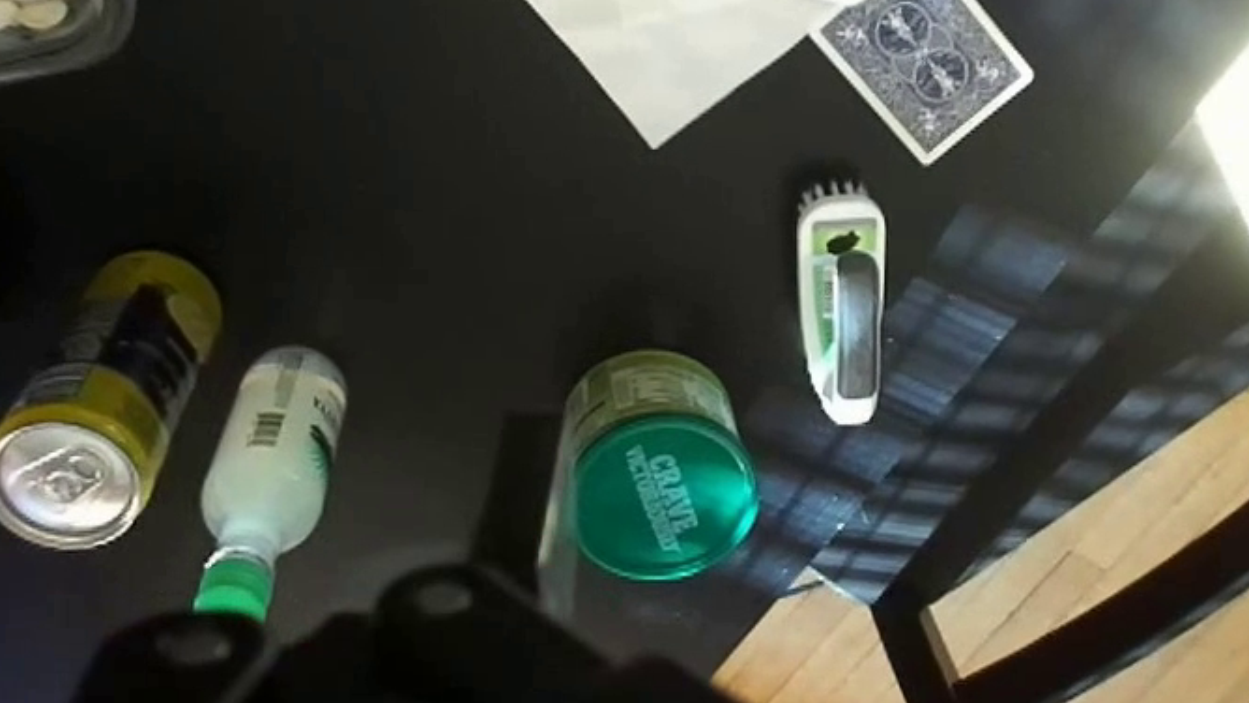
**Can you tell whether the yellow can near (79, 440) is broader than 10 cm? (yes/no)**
No.

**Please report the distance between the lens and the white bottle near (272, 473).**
Roughly 54.9 cm.

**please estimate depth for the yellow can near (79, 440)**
Roughly 49.1 cm.

